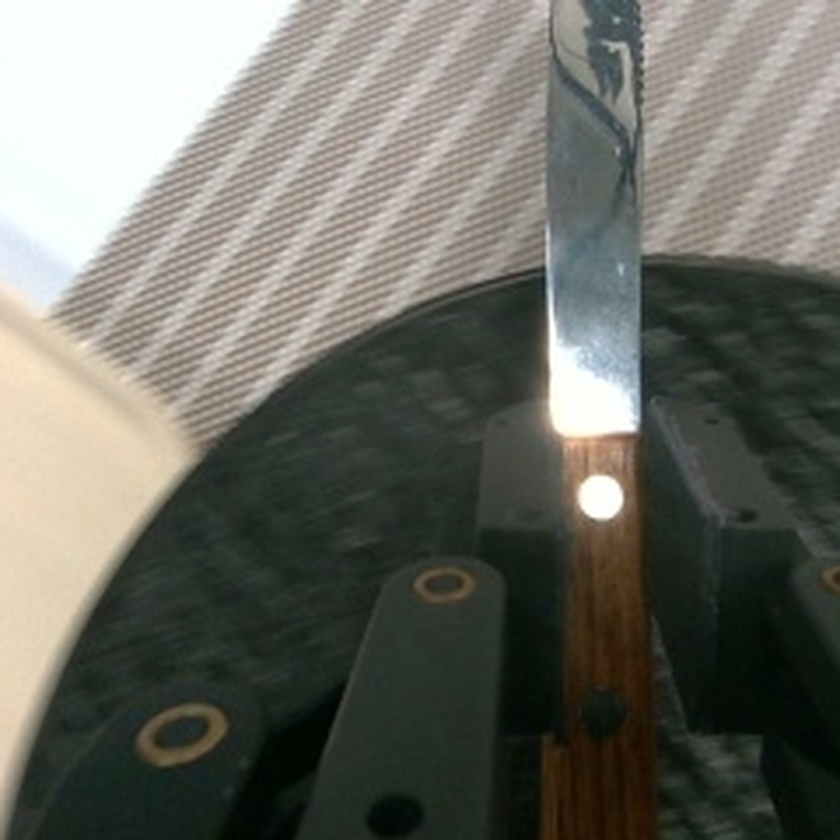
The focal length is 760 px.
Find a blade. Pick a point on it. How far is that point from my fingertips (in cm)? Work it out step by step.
Where the fingertips would meet: pixel (591, 463), depth ≈ 11.2 cm
Blade: pixel (579, 173), depth ≈ 9.8 cm
Forward = object depth − fingertip depth = 9.8 − 11.2 = -1.4 cm
Right of the fingertips ≈ -0.3 cm
Down from the fingertips ≈ -3.8 cm
Straight-line distance = √(forward² + right² + down²) = √((-1.4)² + (-0.3)² + (-3.8)²) = 4.1 cm
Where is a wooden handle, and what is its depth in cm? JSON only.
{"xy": [600, 764], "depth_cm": 8.7}
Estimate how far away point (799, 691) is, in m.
0.070
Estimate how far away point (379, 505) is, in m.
0.130
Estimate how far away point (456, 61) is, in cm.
16.9
